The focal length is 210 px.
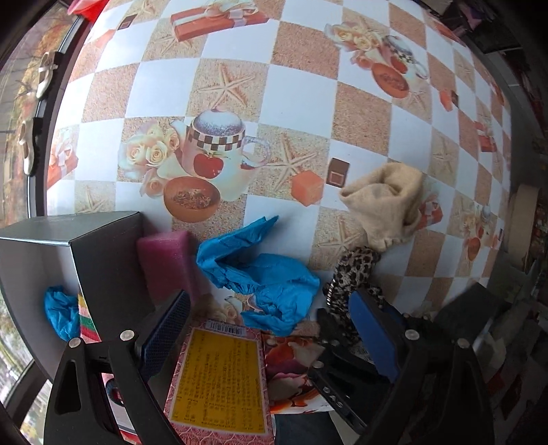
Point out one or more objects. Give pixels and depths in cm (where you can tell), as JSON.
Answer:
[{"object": "crumpled blue plastic cover", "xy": [260, 274], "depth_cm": 17.1}, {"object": "striped cloth", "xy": [87, 322]}, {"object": "checkered printed cover", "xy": [308, 103], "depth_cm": 15.8}, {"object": "pink sponge", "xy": [167, 263], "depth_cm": 16.3}, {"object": "grey box", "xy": [102, 260], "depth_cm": 10.8}]

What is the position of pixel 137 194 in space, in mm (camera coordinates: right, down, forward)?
(-121, -36, 165)

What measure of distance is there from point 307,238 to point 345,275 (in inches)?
1.91

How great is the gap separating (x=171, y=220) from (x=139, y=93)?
5.11 inches

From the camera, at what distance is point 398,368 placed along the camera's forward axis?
54 mm

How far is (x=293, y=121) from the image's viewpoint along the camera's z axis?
0.162m

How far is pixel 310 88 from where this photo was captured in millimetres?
153

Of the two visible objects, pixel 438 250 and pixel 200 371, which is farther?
pixel 438 250

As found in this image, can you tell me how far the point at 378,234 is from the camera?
0.157 metres

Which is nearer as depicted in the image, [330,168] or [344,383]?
[344,383]

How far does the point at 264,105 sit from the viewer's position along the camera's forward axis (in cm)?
15.5

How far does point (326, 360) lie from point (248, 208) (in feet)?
0.463

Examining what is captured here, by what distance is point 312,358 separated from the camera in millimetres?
183

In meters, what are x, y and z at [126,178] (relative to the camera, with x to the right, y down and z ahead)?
(-0.133, -0.052, 0.160)

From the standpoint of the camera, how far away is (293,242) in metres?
0.191

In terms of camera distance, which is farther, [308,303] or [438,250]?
[438,250]

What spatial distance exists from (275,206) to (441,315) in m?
0.339

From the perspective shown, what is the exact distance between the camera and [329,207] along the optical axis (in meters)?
0.185
